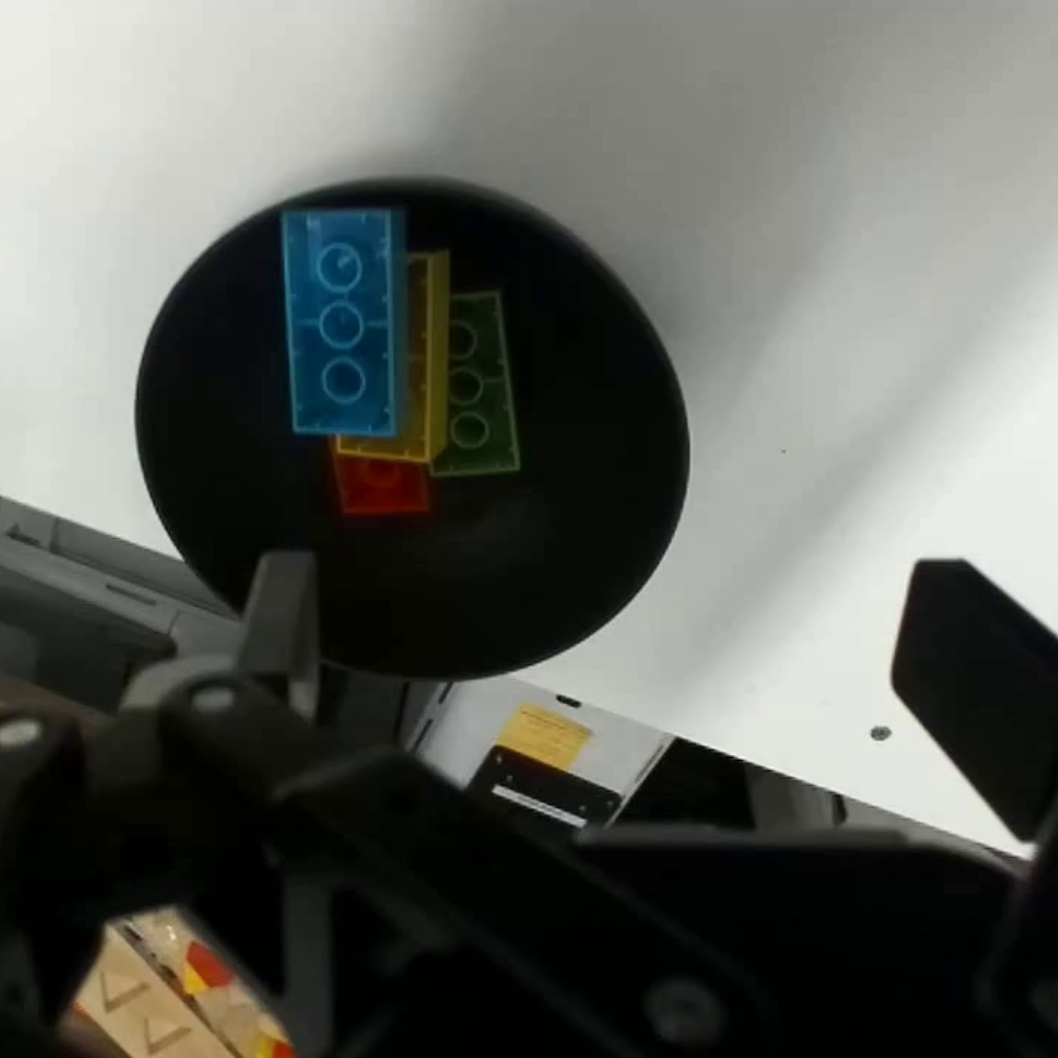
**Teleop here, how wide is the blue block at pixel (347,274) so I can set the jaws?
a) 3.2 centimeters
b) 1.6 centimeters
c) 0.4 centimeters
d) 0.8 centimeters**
a) 3.2 centimeters

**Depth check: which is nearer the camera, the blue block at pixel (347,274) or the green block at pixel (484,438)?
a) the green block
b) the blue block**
b) the blue block

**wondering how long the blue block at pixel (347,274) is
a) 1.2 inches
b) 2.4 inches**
b) 2.4 inches

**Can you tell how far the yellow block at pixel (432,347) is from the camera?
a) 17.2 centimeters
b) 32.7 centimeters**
b) 32.7 centimeters

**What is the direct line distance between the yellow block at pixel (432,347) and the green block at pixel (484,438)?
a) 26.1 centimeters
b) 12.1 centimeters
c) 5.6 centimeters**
c) 5.6 centimeters

